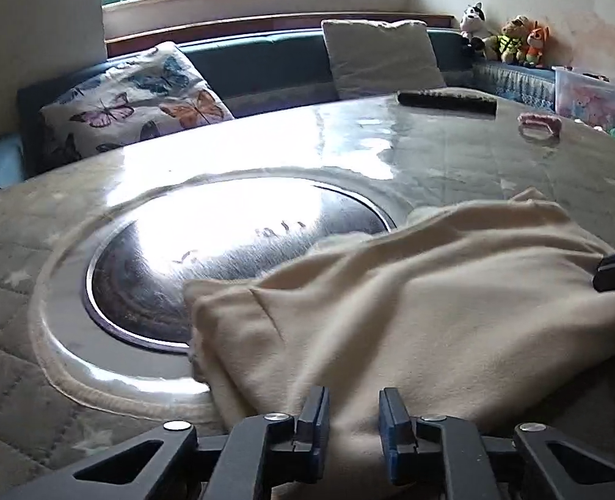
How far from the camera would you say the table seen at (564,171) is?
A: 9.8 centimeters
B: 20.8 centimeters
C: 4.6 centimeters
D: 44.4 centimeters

D

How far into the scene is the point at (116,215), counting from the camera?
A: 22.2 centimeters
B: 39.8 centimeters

B

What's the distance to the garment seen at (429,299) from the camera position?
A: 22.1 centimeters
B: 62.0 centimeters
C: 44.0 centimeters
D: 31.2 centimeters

A

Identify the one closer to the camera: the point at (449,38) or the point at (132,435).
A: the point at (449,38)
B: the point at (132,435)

B

